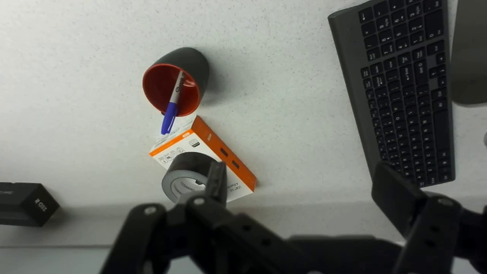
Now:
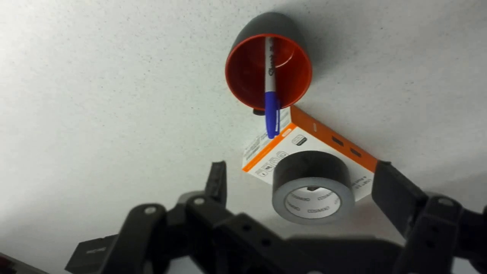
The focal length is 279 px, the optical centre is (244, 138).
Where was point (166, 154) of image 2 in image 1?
[92, 124]
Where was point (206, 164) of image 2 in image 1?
[124, 143]
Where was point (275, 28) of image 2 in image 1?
[185, 64]
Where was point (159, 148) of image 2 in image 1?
[87, 118]
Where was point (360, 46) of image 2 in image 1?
[249, 91]
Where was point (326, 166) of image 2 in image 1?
[207, 167]
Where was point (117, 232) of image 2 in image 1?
[28, 181]
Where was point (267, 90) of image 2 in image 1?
[171, 100]
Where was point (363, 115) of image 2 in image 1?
[246, 139]
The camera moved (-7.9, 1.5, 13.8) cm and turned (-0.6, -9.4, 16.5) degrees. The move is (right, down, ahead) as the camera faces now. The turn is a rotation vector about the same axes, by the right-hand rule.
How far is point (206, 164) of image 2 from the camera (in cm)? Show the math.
In image 1: (124, 143)
Lens distortion: small
Corrected for the turn = (124, 143) rotated by (0.6, 9.4, -16.5) degrees = (180, 166)
Disparity in x = 180 - 206 = -26 px
Pixels from centre = 180 - 244 = -64 px
Depth = (focal length * move right - pixels from centre * move ahead) / disparity = (279 * (-7.9) - (-64) * 13.8) / (-26) = (-2204.1 - (-883.2)) / (-26) = -1320.9 / (-26) = 50.8 cm
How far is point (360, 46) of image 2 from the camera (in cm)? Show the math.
In image 1: (249, 91)
Lens distortion: small
Corrected for the turn = (249, 91) rotated by (0.6, 9.4, -16.5) degrees = (280, 81)
Disparity in x = 280 - 360 = -80 px
Pixels from centre = 280 - 244 = 36 px
Depth = (focal length * move right - pixels from centre * move ahead) / disparity = (279 * (-7.9) - 36 * 13.8) / (-80) = (-2204.1 - 496.8) / (-80) = -2700.9 / (-80) = 33.8 cm
